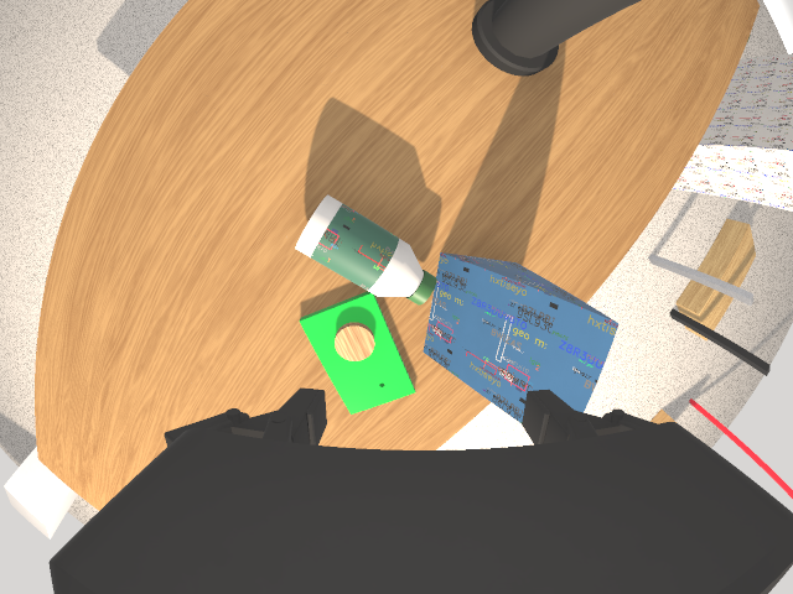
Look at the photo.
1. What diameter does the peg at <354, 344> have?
Roughly 0.039 metres.
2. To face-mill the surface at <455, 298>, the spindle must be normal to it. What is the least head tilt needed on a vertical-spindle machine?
Roughly 63 deg.
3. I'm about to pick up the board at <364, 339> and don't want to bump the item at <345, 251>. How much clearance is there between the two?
Roughly 0.009 metres.
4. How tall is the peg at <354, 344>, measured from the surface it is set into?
Roughly 0.009 metres.
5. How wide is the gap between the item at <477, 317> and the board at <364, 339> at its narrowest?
Roughly 0.024 metres.
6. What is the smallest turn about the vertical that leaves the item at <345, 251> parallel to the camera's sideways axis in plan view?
Roughly 33 deg.
